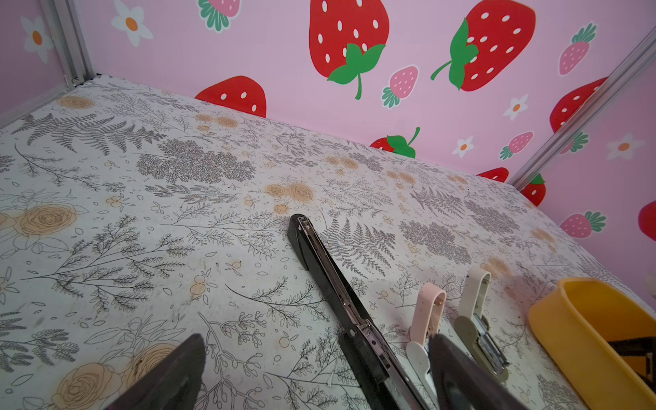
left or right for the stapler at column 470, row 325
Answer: Right
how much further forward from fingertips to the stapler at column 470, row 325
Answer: ~11.9 centimetres
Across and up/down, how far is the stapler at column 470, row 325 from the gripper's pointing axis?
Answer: Right: 17.7 centimetres, down: 13.7 centimetres
